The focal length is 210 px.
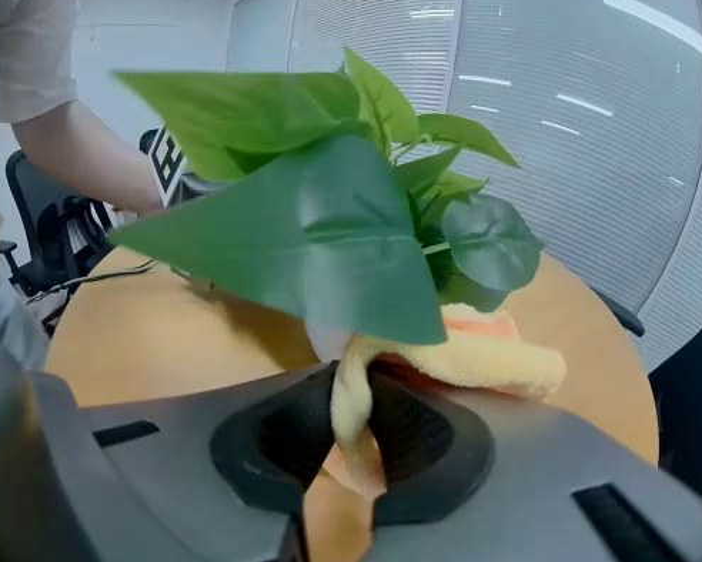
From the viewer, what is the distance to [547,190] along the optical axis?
0.598m

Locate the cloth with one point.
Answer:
(481, 360)

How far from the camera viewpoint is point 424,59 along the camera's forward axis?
611mm

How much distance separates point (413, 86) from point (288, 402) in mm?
1125

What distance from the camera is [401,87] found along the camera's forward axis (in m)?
0.730

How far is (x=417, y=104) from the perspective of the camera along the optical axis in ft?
2.406

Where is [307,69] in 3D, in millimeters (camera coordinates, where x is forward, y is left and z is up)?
(933, 275, 1267)

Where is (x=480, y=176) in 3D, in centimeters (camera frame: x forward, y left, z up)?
(73.1, -52.6, 41.4)

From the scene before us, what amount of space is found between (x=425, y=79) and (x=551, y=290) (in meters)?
0.936

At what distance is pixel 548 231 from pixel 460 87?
0.680 meters

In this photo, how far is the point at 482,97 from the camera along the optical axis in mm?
579

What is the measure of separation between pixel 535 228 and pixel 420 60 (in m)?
0.869

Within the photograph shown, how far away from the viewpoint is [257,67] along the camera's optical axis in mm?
1138

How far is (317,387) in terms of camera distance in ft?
0.296

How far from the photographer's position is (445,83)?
0.623m
